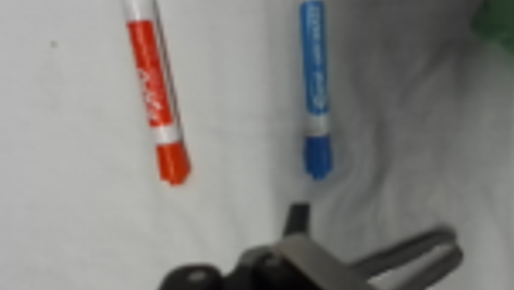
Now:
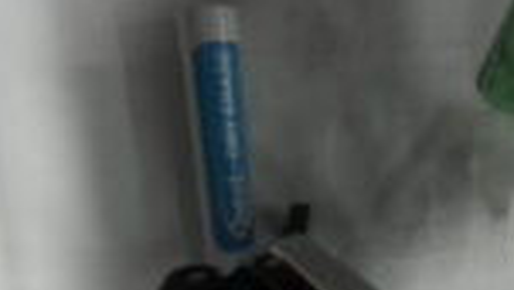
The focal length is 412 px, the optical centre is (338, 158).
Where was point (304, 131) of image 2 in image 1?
[359, 52]
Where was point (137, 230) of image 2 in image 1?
[269, 102]
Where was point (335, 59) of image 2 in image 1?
[378, 10]
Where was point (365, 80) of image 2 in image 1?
[396, 22]
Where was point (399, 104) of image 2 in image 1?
[417, 37]
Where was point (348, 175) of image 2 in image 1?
[383, 79]
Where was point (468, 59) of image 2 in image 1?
[463, 9]
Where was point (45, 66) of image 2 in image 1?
[231, 15]
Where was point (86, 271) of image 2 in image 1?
[245, 121]
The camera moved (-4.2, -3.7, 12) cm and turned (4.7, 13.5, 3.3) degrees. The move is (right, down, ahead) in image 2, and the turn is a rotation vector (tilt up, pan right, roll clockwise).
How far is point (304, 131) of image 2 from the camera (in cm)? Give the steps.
In image 1: (359, 52)
Lens distortion: small
Without the rotation = (359, 52) rotated by (-4.7, -13.5, -3.3) degrees = (256, 88)
Parallax in x = 256 - 304 = -48 px
Pixels from centre = 256 - 338 = -82 px
Depth = (focal length * move right - pixels from centre * move ahead) / parallax = (412 * (-4.2) - (-82) * 12) / (-48) = (-1730.4 - (-984)) / (-48) = -746.4 / (-48) = 15.5 cm
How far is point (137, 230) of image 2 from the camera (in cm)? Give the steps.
In image 1: (269, 102)
Lens distortion: small
Without the rotation = (269, 102) rotated by (-4.7, -13.5, -3.3) degrees = (162, 141)
Parallax in y = 141 - 230 = -89 px
Pixels from centre = 141 - 158 = -17 px
Depth = (focal length * move down - pixels from centre * move ahead) / parallax = (412 * (-3.7) - (-17) * 12) / (-89) = (-1524.4 - (-204)) / (-89) = -1320.4 / (-89) = 14.8 cm
